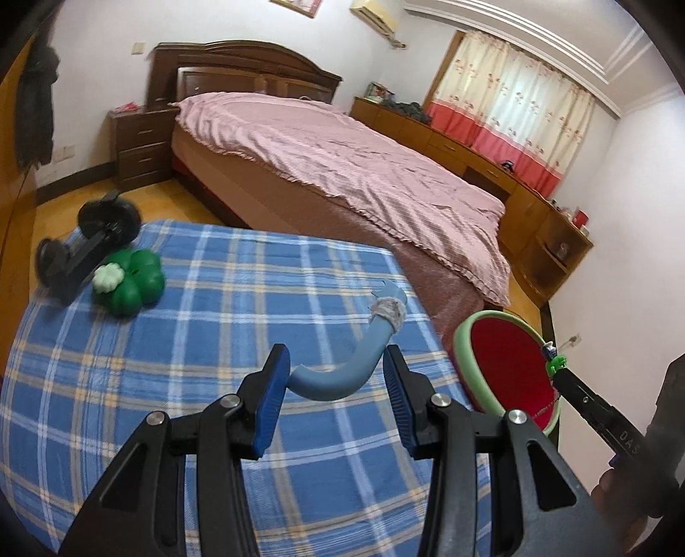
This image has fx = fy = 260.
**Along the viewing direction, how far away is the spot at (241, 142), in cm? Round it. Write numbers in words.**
Ninety-eight centimetres.

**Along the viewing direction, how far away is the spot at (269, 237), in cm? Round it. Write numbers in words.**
Thirty-nine centimetres.

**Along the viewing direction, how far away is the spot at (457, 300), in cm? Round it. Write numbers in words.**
Seventy-three centimetres.

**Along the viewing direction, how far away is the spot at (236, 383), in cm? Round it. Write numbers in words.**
Twenty-two centimetres.

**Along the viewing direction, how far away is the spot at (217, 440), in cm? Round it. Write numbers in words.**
Six centimetres.

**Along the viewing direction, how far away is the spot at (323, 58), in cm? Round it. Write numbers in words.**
Two hundred one centimetres.

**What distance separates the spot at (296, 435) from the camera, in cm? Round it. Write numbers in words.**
Twenty centimetres.

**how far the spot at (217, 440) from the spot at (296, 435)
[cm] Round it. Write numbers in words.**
Sixteen centimetres.

